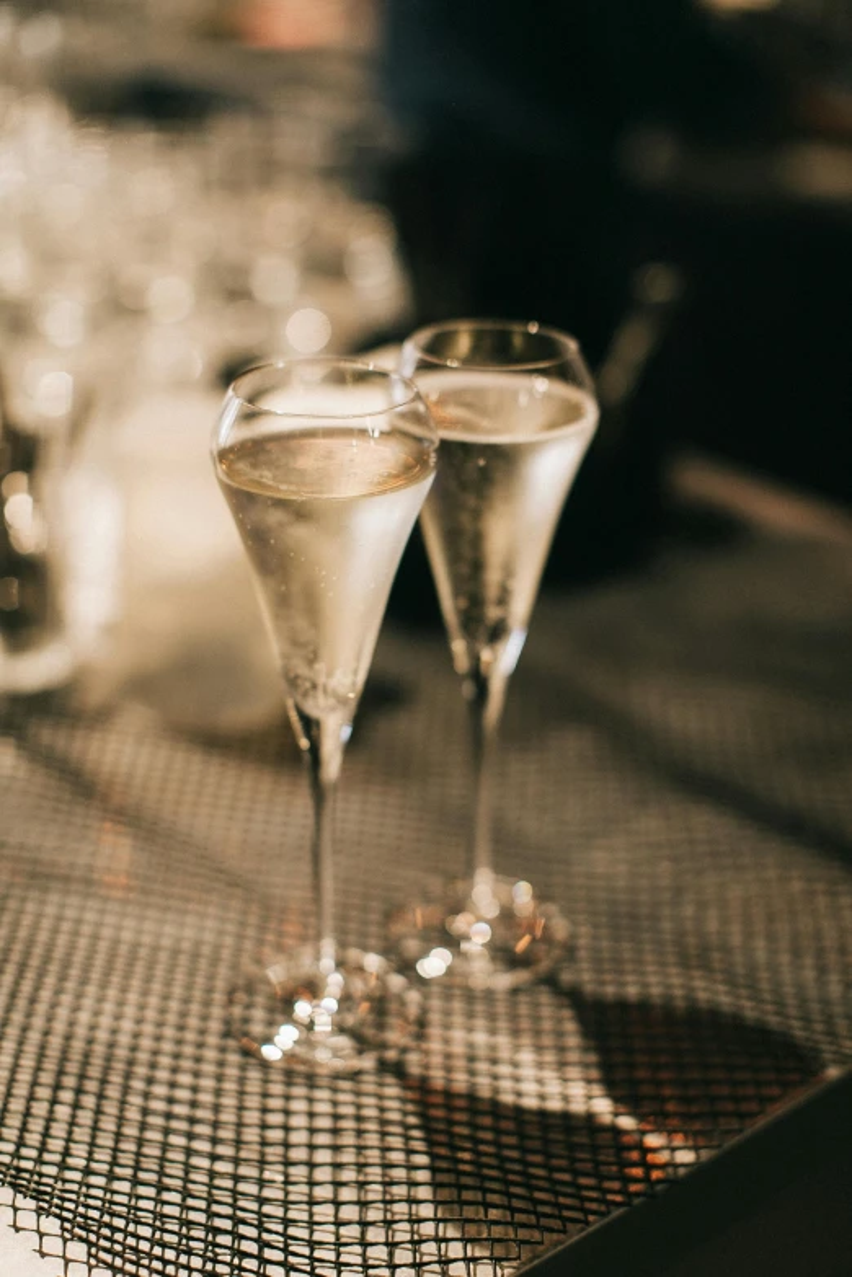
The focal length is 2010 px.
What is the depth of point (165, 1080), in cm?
63.4
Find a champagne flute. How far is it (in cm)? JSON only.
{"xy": [325, 623], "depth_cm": 62.8}
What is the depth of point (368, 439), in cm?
60.8
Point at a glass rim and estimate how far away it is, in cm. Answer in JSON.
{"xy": [327, 364], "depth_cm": 63.3}
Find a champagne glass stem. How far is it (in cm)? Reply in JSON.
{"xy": [323, 813], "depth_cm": 67.5}
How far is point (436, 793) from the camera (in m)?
0.80
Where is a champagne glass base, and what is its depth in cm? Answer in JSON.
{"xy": [325, 1011], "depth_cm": 67.4}
